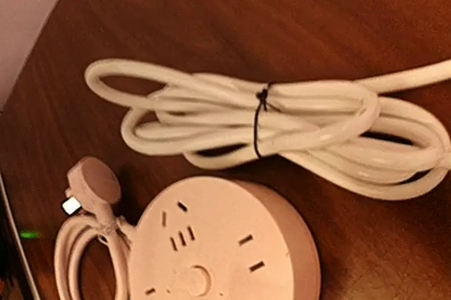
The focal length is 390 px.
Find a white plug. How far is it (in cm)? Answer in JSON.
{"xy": [95, 189], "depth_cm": 24.0}
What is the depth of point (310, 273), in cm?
15.3
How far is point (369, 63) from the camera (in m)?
0.163
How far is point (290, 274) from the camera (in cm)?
14.3
